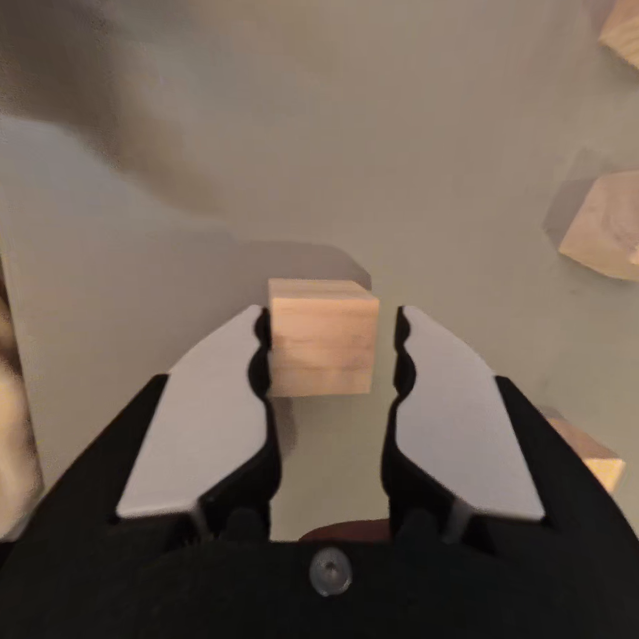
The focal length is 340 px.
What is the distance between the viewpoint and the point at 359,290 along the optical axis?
0.454ft

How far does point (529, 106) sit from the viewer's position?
0.150 meters

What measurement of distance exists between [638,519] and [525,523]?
31.6 cm

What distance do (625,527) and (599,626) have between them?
0.019 meters

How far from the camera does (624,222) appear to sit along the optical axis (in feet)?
0.470

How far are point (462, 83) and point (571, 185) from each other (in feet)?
0.242

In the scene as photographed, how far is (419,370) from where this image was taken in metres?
0.091

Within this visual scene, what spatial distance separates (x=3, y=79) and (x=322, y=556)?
0.172m

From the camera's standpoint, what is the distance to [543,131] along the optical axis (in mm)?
155

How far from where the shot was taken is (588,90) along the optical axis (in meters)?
0.152

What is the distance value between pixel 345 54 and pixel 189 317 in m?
0.122

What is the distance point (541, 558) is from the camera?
0.051 m

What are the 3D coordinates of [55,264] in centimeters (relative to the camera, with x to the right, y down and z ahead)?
(-10.3, -2.1, 14.1)

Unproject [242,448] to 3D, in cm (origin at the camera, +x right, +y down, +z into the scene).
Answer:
(-1.6, 2.7, 7.1)

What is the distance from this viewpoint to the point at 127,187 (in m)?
0.137

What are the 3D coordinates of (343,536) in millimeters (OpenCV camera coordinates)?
(18, 159, 241)

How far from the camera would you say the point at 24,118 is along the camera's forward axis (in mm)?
127

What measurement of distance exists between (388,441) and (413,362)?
28mm
